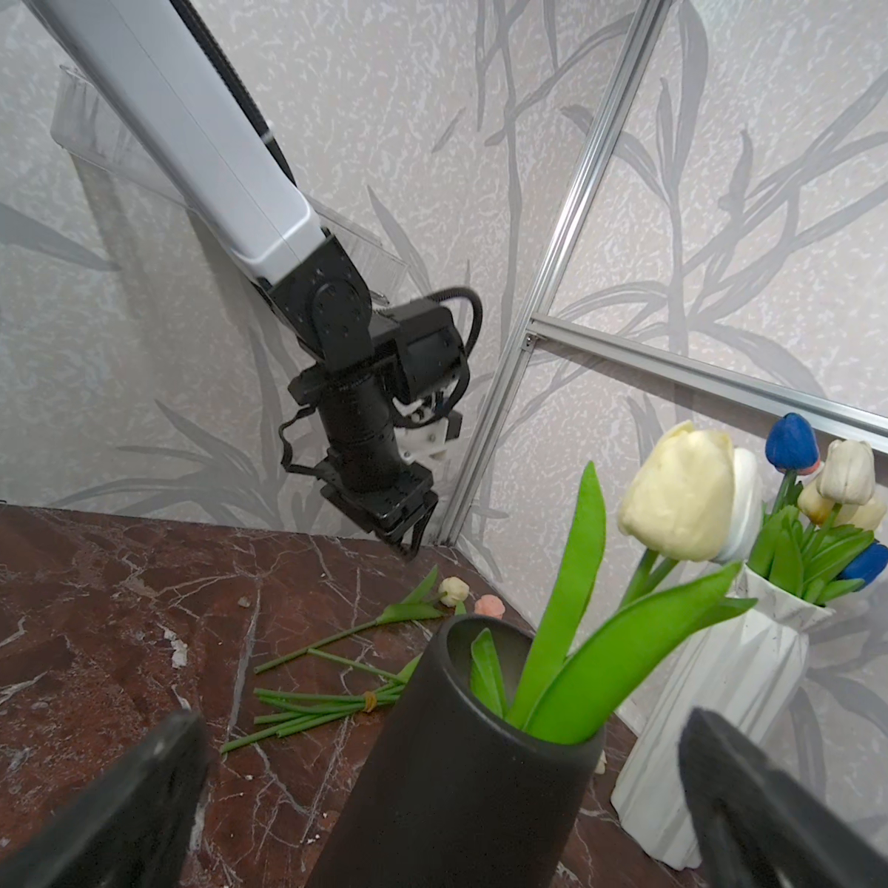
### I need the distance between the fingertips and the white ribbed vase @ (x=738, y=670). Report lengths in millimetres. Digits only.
401

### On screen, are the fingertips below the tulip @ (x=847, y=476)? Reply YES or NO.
YES

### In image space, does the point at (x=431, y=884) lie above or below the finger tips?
below

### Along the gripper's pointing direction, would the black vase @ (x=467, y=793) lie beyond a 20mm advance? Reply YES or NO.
YES

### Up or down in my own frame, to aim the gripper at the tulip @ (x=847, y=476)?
down

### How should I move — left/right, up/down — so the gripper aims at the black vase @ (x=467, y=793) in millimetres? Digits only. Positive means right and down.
[12, 84]

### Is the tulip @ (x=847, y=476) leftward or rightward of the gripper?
right

